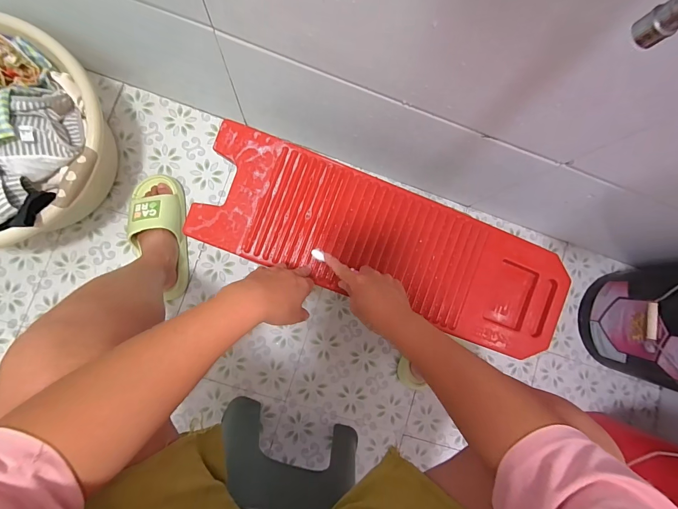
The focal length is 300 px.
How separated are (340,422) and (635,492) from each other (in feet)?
2.00

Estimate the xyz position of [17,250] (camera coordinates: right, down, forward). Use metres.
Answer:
(-0.726, -0.008, 0.687)

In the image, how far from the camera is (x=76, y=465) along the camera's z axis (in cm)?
20.7

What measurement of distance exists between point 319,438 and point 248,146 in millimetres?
671

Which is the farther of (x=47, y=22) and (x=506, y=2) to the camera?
(x=47, y=22)

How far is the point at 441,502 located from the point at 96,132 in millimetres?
775

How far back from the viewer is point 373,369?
29.83 inches

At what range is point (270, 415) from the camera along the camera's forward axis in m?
0.72

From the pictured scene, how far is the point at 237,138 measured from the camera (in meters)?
0.48

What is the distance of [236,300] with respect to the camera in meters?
0.29

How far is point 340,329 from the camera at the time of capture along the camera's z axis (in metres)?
0.75

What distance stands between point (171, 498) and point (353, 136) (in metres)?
0.73

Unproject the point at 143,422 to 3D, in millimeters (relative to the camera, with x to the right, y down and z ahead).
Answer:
(-152, 131, 236)

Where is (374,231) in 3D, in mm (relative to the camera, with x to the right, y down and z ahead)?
(58, -38, 494)

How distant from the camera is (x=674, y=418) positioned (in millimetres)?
842

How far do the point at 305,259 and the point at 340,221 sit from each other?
0.08 meters

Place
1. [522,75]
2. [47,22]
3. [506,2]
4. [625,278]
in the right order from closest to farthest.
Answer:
[506,2], [522,75], [47,22], [625,278]

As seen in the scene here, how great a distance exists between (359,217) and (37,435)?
0.41 m

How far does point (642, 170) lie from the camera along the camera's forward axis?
736 millimetres

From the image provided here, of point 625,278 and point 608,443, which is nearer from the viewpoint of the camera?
point 608,443

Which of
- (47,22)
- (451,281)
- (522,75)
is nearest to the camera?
(522,75)

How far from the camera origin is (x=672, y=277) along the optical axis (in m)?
0.68

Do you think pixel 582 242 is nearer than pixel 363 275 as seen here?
No
